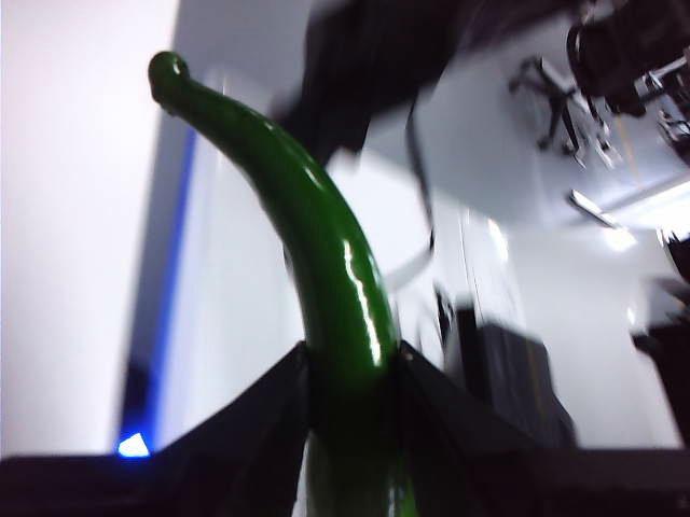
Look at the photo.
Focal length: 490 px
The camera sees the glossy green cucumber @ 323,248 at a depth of 120 mm.
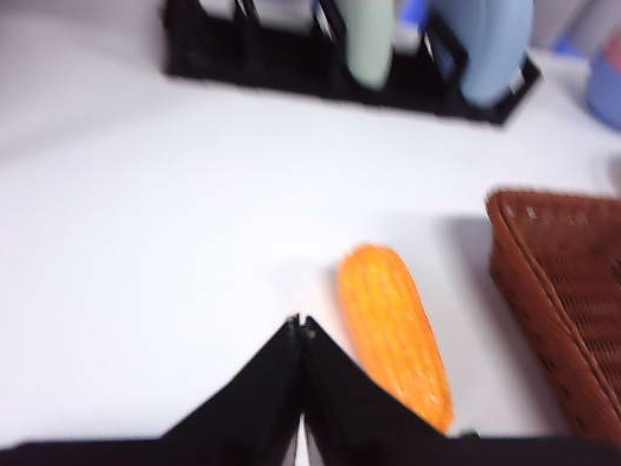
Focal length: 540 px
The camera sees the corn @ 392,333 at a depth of 330 mm.
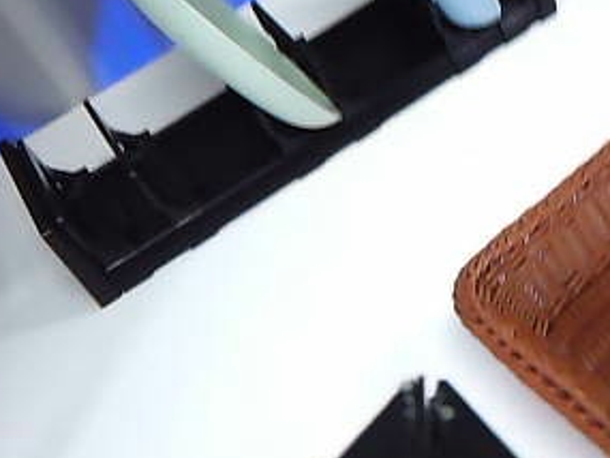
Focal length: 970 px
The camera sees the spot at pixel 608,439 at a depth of 437 mm.
